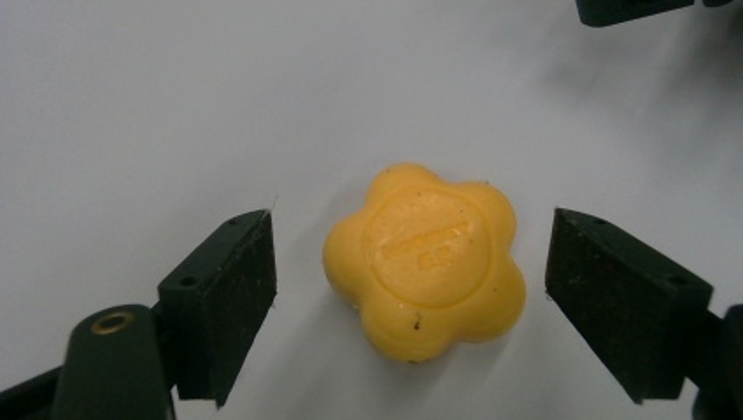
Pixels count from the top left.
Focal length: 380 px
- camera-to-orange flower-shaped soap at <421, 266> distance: 4.4 in
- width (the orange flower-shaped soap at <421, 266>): 2.3 in
